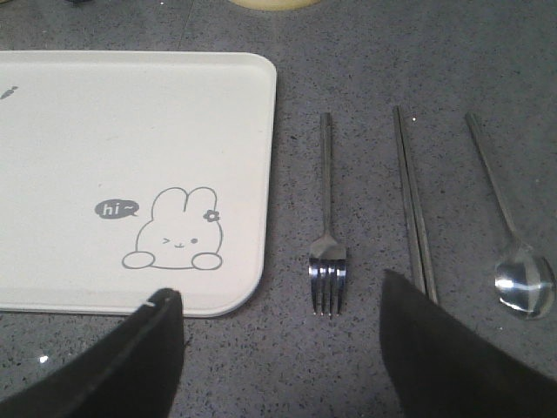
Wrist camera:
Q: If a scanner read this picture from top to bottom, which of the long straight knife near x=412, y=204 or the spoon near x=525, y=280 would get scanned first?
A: The long straight knife
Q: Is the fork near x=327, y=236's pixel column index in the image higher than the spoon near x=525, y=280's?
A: No
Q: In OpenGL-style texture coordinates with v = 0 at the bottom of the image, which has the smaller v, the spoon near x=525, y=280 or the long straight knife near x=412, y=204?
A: The spoon
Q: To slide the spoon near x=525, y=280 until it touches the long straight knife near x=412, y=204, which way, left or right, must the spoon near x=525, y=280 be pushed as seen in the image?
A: Left
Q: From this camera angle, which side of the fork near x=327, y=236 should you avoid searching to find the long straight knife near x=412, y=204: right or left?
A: Left
